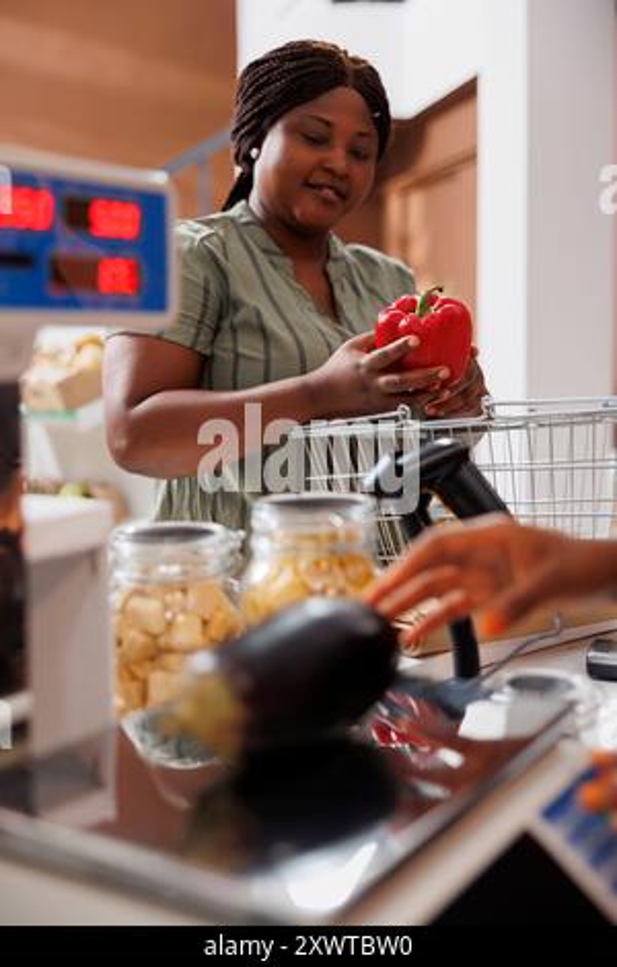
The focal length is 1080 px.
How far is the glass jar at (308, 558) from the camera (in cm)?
76.2
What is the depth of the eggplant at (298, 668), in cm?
57.6
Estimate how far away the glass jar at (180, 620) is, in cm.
77.4
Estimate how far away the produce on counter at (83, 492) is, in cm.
276.2
